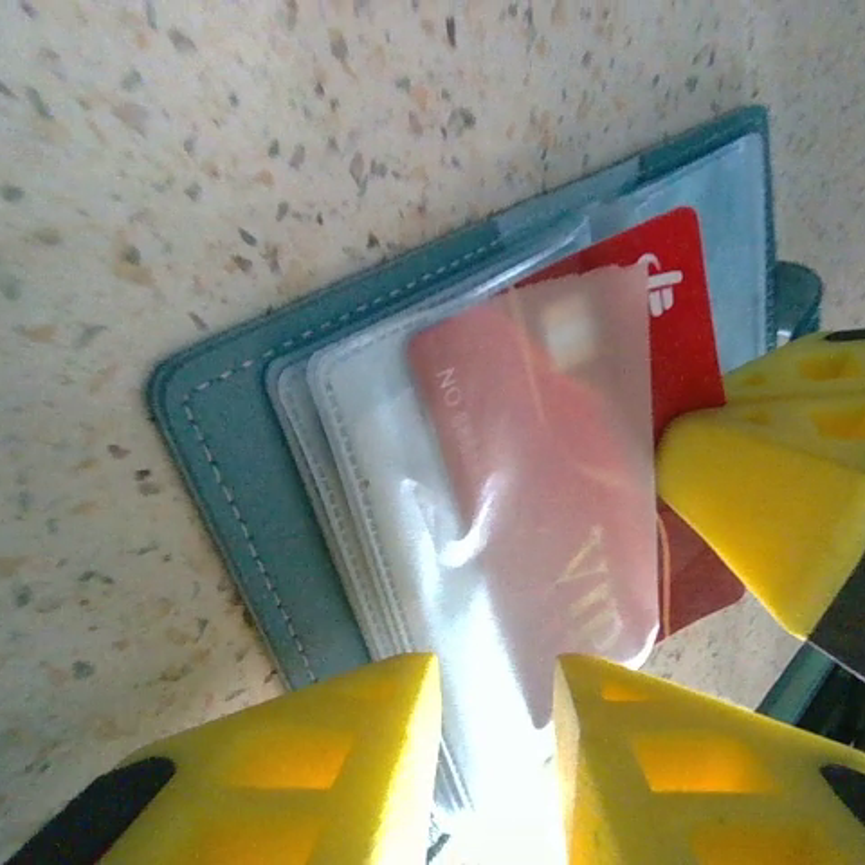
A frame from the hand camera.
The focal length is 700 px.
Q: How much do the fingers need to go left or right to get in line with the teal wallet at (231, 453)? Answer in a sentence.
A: The side-to-side move that centers the gripper on the teal wallet at (231, 453) is 0.033 meters to the left.
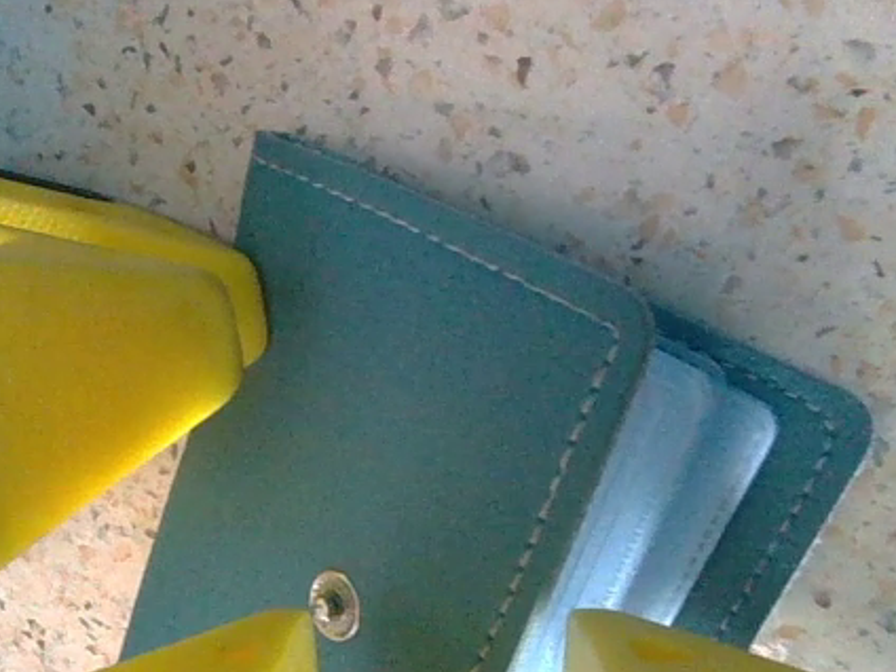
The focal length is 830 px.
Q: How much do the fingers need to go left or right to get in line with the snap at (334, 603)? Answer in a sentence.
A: The side-to-side move that centers the gripper on the snap at (334, 603) is 0.013 meters to the left.
